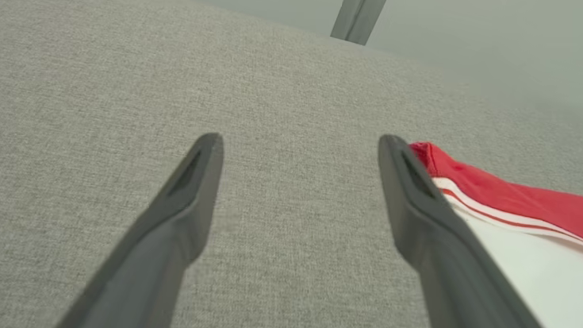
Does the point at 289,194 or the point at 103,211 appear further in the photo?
the point at 289,194

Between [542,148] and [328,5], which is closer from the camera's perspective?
[542,148]

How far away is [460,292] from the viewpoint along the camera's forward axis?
2.58 inches

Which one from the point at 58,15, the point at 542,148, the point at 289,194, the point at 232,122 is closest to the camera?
the point at 289,194

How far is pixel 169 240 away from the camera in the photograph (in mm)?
76

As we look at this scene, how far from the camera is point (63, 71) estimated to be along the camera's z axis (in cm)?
24.2

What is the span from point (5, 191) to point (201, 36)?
0.199 m

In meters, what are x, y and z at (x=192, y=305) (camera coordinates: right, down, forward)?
(-0.042, 0.060, 0.170)

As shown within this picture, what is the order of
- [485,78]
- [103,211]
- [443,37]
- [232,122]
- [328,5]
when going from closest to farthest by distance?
1. [103,211]
2. [232,122]
3. [328,5]
4. [443,37]
5. [485,78]

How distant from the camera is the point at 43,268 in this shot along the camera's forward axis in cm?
16.1

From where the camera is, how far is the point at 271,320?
176 millimetres

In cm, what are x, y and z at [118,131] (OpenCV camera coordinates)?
(-9.9, -1.9, 22.0)

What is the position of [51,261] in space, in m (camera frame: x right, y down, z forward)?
(-0.101, 0.041, 0.164)

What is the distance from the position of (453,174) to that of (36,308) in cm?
23.3

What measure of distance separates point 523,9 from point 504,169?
1.888 ft

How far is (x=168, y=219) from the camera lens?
0.079 m

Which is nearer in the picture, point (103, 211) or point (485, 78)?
point (103, 211)

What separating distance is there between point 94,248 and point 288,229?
9.3cm

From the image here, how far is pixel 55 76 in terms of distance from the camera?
237mm

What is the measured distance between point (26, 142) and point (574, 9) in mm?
913

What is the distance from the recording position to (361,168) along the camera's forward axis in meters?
0.258

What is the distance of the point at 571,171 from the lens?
1.118ft

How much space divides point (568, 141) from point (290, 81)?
294mm
